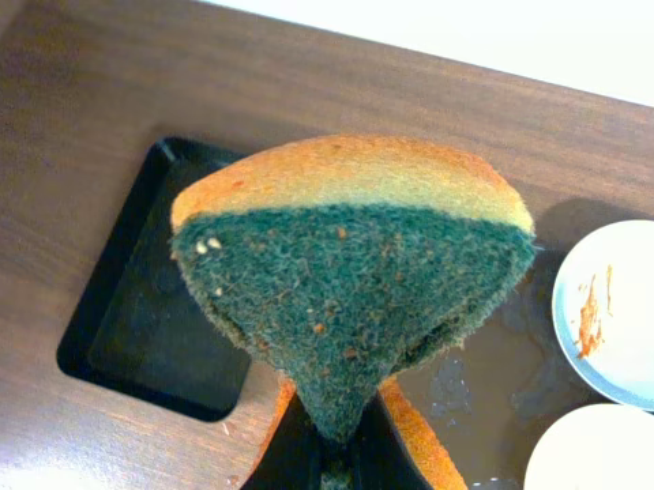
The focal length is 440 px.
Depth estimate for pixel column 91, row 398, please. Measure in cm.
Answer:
45.6
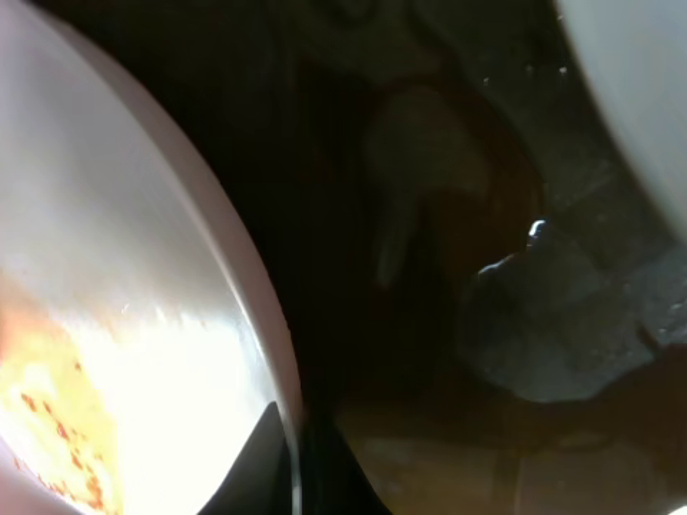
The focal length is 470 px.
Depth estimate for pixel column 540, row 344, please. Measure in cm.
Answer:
7.9
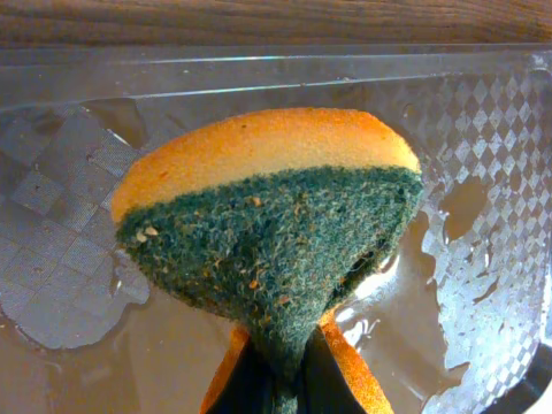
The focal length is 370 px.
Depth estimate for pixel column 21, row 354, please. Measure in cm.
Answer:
14.1
